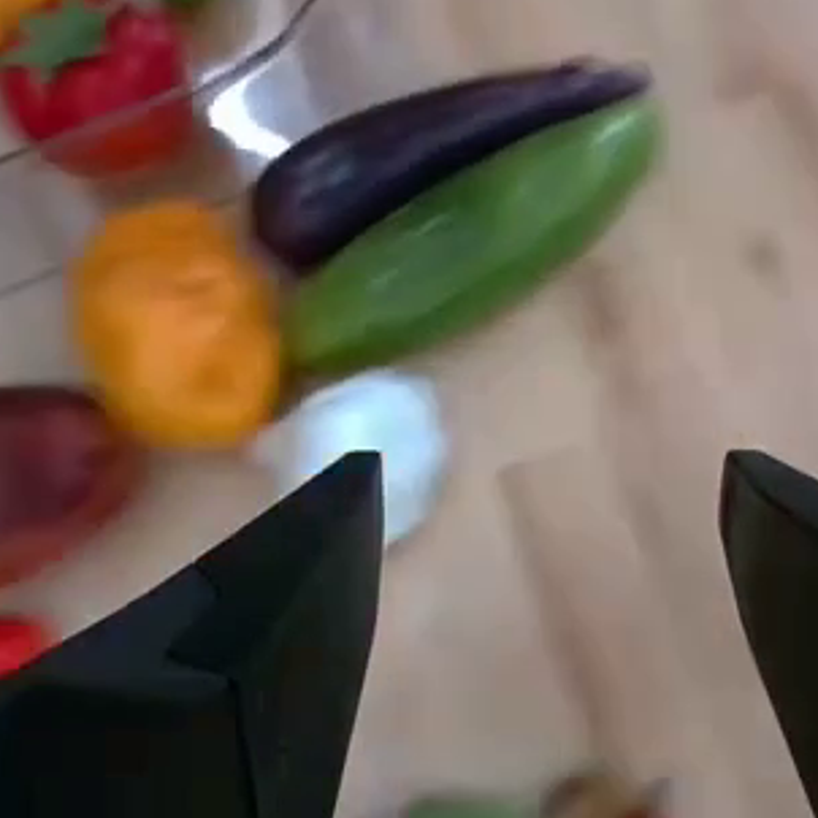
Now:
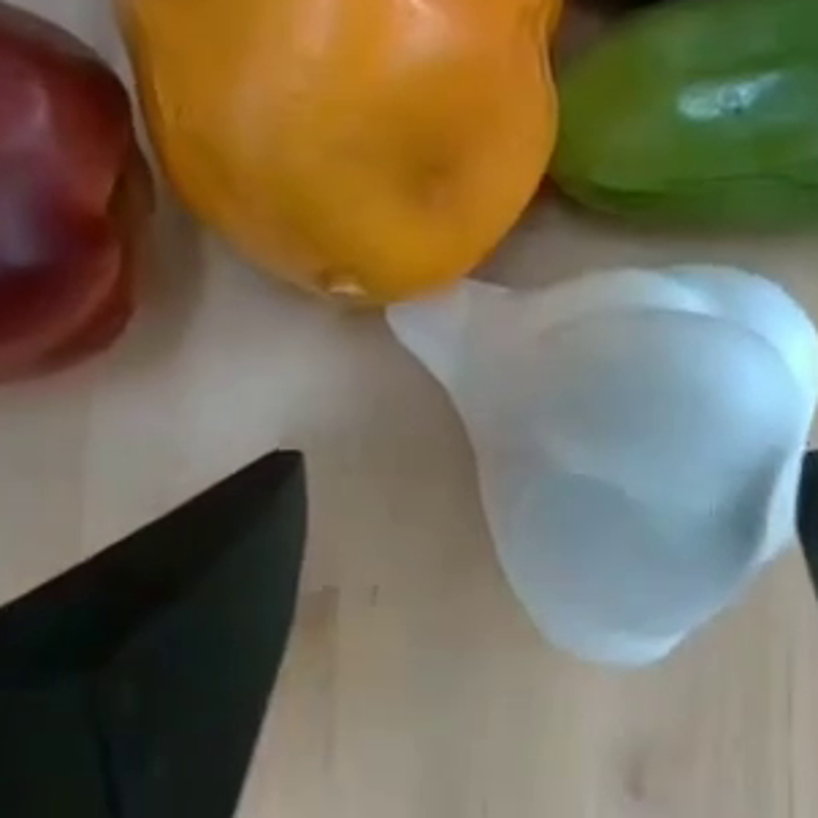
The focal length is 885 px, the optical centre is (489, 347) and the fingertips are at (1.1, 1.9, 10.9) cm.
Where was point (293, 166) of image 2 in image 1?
[159, 406]
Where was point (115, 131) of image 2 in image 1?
[97, 418]
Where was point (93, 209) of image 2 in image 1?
[98, 451]
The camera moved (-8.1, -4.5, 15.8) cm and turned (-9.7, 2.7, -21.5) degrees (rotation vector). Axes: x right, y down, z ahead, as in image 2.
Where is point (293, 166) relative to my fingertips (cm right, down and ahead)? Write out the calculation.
In image 1: (159, 406)
Lens distortion: small
Corrected for the turn = (159, 406) rotated by (9.7, -2.7, 21.5) degrees = (136, 121)
Shift in x = 136 - 293 = -157 px
Pixels from centre = 136 - 489 = -353 px
Depth = (focal length * move right - pixels from centre * move ahead) / shift = (885 * (-8.1) - (-353) * 15.8) / (-157) = (-7168.5 - (-5577.4)) / (-157) = -1591.1 / (-157) = 10.1 cm
Right of the camera = (x - centre x) * depth / focal length = (293 - 489) * 10.1 / 885 = -2.2 cm
Down from the camera = (y - centre y) * depth / focal length = (166 - 347) * 10.1 / 885 = -2.1 cm
Offset = (right, down, depth) - fingertips = (-2.2, -2.1, 10.1) - (1.1, 1.9, 10.9) = (-3.3, -4.0, -0.8) cm
If I closed now, would that point be between the fingertips? no
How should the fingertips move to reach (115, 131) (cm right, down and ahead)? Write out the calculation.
In image 1: (97, 418)
Lens distortion: small
Corrected for the turn = (97, 418) rotated by (9.7, -2.7, 21.5) degrees = (70, 109)
Shift in x = 70 - 115 = -45 px
Pixels from centre = 70 - 489 = -419 px
Depth = (focal length * move right - pixels from centre * move ahead) / shift = (885 * (-8.1) - (-419) * 15.8) / (-45) = (-7168.5 - (-6620.2)) / (-45) = -548.3 / (-45) = 12.2 cm
Right of the camera = (x - centre x) * depth / focal length = (115 - 489) * 12.2 / 885 = -5.2 cm
Down from the camera = (y - centre y) * depth / focal length = (131 - 347) * 12.2 / 885 = -3.0 cm
Offset = (right, down, depth) - fingertips = (-5.2, -3.0, 12.2) - (1.1, 1.9, 10.9) = (-6.3, -4.9, 1.3) cm
If I closed now, would that point be between the fingertips? no
